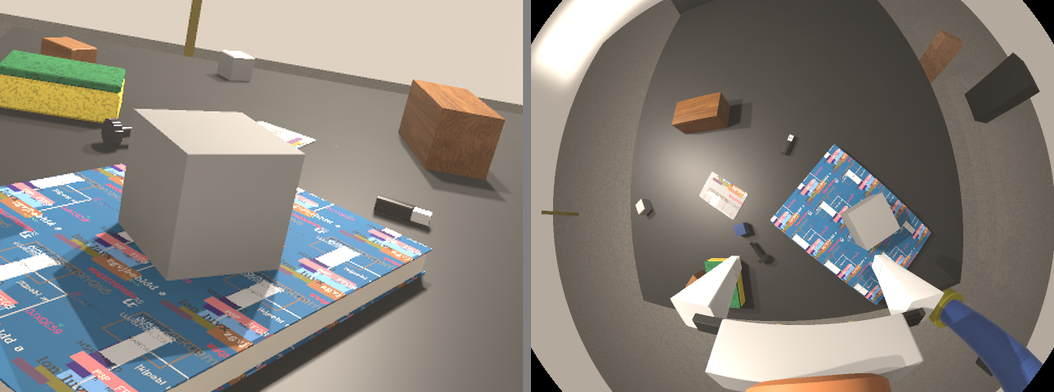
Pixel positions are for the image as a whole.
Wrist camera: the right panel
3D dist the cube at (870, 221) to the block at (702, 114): 12.8 inches.
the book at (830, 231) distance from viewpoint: 11.5 inches.
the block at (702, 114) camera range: 11.3 inches.
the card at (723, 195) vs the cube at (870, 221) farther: The card.
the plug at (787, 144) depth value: 12.4 inches.
